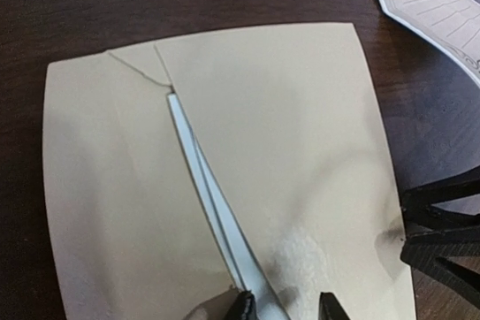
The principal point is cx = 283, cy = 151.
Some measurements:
Q: Please provide the x, y, z coordinates, in cm, of the envelope in a frame centered at the closed fingertips of the gripper and aligned with the camera (x right, y forward, z up).
A: [-0.3, 1.3, 7.2]
